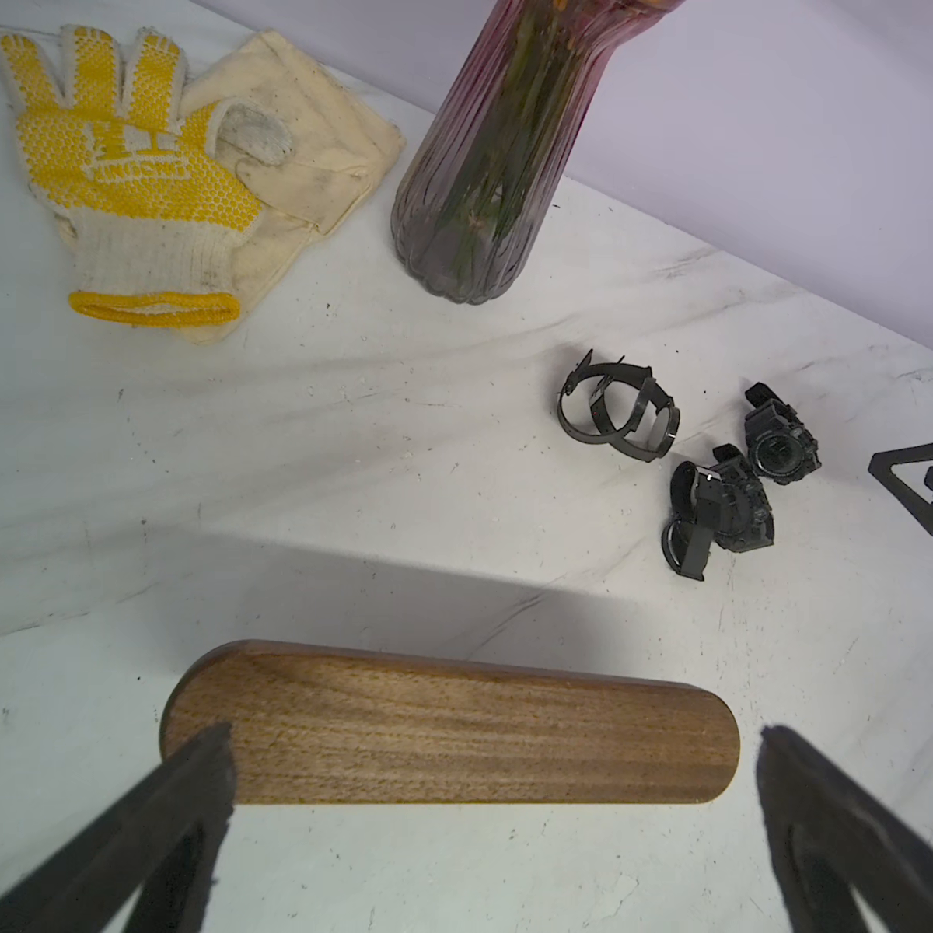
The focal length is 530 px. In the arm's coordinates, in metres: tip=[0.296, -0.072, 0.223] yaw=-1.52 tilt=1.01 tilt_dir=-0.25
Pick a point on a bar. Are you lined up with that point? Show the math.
Bar: pixel (449, 736)
Going straight down, the gripper lands at: (363, 752)
Error right in the image ≈ 0.032 m
Error up in the image ≈ 0.004 m
Image right, in the arm's axes = (cos(yaw), sin(yaw)) = (cos(-1.52), sin(-1.52)) = (0.051, -0.999)
Image up, in the arm's axes = (-sin(yaw), cos(yaw)) = (0.999, 0.051)
Move = error right × image right + error up × image up = 0.032 × (0.051, -0.999) + 0.004 × (0.999, 0.051) = (0.006, -0.032) m
Goal = tip + move = (0.296, -0.072) + (0.006, -0.032) = (0.302, -0.104) m
Length of the move = √(0.006² + (-0.032)²) = 0.033 m
Lined up (within 0.02 m)? 0.033 ≥ 0.02, so no
